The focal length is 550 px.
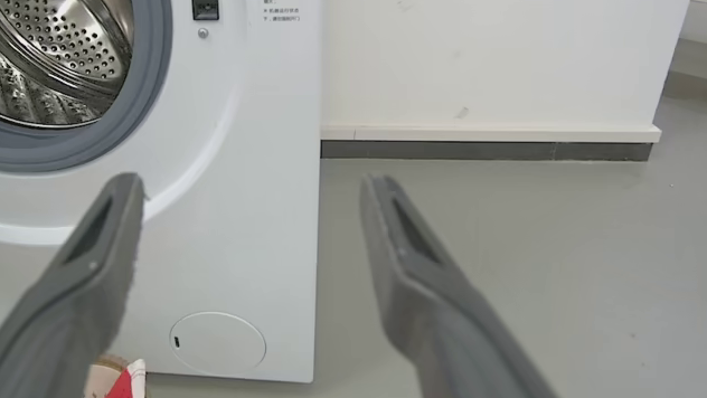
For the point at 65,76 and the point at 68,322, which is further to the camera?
the point at 65,76

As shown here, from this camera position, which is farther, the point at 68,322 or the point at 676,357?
the point at 676,357

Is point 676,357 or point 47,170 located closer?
point 47,170

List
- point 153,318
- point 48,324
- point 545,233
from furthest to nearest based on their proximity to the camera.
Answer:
point 545,233
point 153,318
point 48,324

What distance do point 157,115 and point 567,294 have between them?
677 millimetres

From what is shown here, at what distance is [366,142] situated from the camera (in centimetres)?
117.0

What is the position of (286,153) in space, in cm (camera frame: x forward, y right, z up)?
(50.5, -6.2, 4.1)

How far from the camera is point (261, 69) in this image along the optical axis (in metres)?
0.458

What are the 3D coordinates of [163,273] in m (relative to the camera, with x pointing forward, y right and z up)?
(0.581, -0.206, -0.082)

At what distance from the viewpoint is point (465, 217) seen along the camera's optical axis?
1047 mm

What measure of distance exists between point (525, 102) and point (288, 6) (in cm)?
81.5

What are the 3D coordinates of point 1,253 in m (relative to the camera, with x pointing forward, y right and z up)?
(0.555, -0.388, -0.063)

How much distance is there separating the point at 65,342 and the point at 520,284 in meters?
0.893

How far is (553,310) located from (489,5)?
536mm

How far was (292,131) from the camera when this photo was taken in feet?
1.618

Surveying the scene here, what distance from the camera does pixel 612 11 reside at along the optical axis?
106.6cm

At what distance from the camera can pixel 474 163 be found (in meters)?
1.202

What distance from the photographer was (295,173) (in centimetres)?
51.8

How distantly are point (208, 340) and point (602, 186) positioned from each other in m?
0.840

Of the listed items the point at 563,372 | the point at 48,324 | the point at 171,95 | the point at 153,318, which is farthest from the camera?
the point at 563,372

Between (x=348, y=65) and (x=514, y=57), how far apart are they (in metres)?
0.307

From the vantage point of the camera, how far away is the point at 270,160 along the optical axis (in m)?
0.508

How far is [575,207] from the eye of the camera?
1.090 meters
